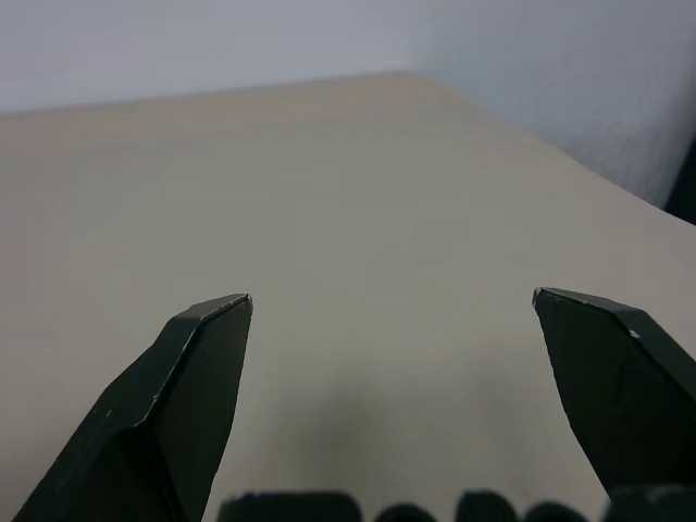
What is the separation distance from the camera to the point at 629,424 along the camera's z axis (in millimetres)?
69

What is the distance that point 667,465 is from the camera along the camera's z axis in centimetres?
6.2

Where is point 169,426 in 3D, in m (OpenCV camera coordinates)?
(-0.025, 0.024, 0.062)

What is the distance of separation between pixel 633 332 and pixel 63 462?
8.6 cm

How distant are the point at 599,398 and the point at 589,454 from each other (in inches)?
0.47

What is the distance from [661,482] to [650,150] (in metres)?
1.008

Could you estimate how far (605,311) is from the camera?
0.251 feet

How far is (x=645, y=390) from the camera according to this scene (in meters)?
0.066

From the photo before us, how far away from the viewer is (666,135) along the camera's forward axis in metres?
0.844

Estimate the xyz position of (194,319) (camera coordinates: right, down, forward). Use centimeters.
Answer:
(-2.6, 1.0, 7.6)

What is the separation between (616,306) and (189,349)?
0.076 m

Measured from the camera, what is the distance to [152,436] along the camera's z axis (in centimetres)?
5.8

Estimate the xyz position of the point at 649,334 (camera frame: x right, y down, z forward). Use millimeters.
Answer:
(50, 12, 70)

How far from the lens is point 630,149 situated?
842 millimetres

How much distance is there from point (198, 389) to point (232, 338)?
20 mm

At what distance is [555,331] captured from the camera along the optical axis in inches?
3.65

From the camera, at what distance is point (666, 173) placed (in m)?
0.890
